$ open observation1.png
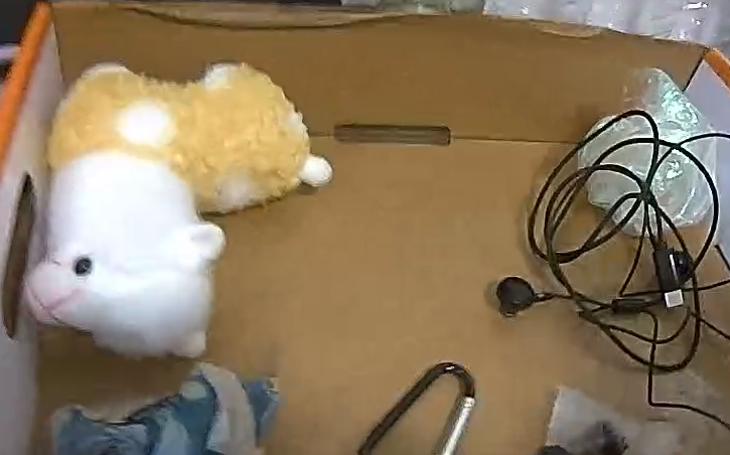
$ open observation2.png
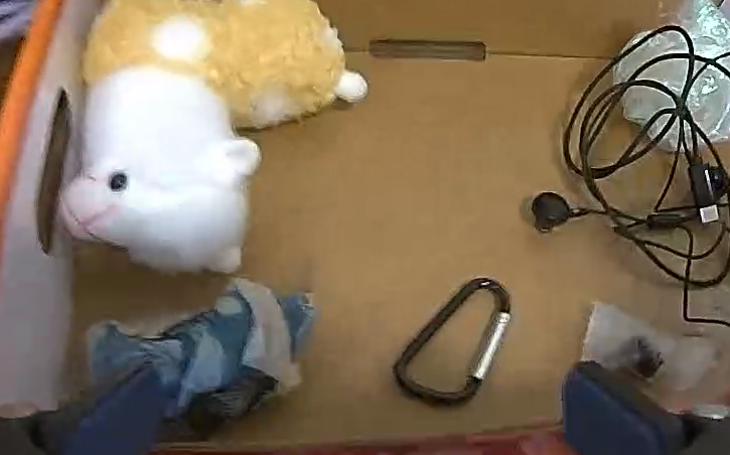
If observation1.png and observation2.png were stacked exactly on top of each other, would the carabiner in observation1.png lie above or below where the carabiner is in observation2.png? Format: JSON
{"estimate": "below"}
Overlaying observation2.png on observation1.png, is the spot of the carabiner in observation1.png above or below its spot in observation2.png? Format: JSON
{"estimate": "below"}
